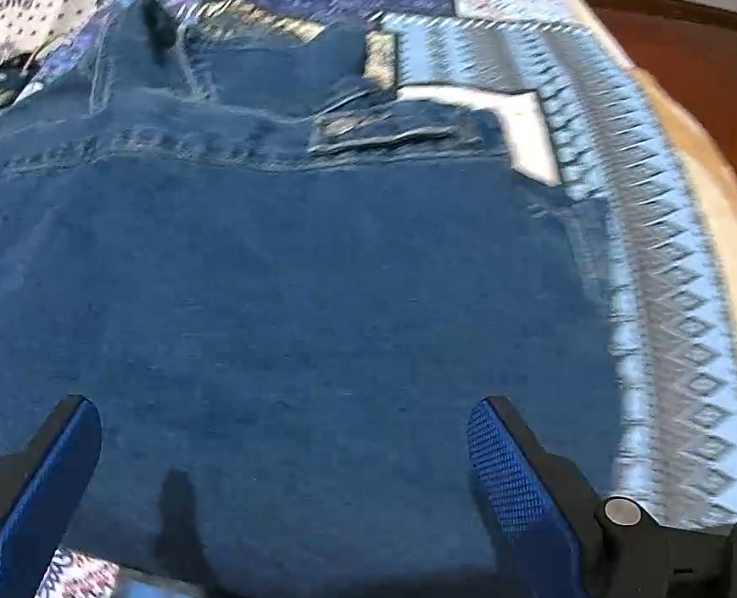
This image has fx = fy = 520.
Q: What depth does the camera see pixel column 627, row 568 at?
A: 2.5 in
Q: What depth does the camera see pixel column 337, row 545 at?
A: 6.2 in
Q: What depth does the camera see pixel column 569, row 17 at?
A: 16.7 in
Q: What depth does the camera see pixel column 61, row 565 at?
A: 6.1 in
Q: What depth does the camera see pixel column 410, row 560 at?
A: 6.2 in
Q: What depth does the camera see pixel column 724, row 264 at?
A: 9.3 in
